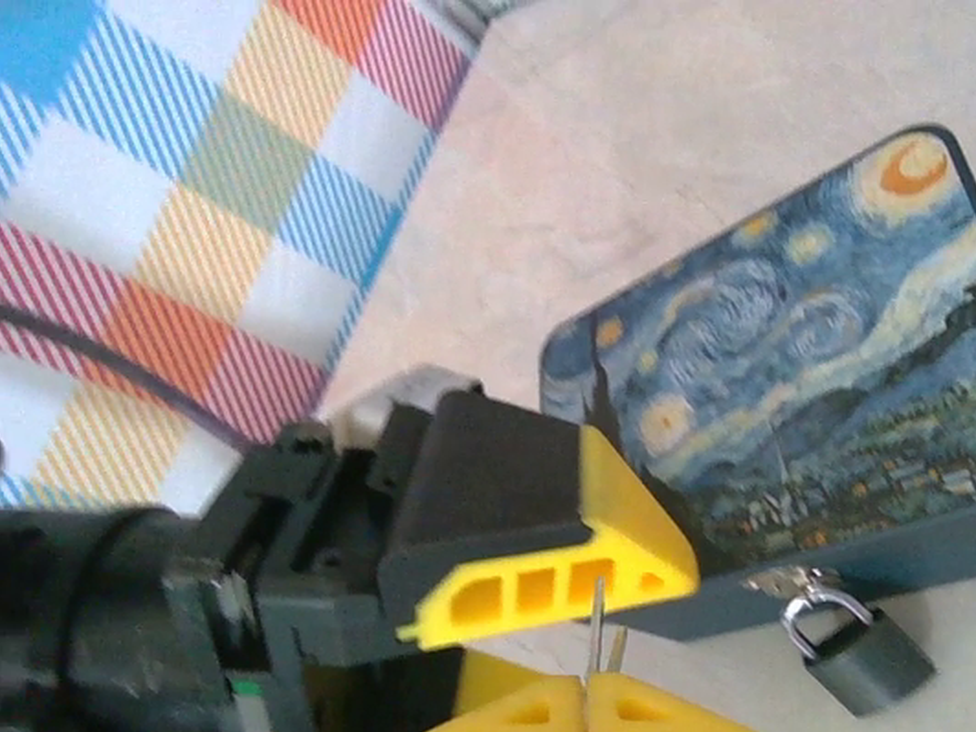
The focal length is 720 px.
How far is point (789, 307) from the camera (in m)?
0.236
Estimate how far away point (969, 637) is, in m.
0.236
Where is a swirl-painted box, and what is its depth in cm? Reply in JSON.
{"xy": [830, 386], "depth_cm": 21.6}
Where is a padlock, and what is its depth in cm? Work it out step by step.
Pixel: (870, 665)
Endpoints: (818, 681), (884, 614)
Size in the image = sqrt((884 - 818)^2 + (681 - 614)^2) = 94 px
True size ≈ 3.1 cm
Depth = focal length * true size / size in the image = 720 * 3.1 / 94 = 23.7 cm
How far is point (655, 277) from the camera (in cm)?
28.3
